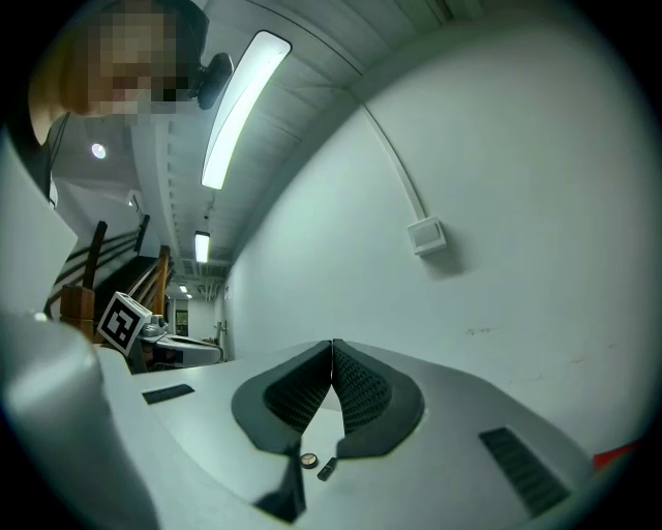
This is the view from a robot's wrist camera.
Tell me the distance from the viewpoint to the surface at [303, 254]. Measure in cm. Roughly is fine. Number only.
87

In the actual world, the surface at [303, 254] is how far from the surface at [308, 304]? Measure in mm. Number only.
283

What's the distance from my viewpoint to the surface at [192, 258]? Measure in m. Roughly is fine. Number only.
2.60

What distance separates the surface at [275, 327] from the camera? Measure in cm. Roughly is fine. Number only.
106

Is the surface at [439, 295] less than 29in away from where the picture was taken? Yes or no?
Yes.

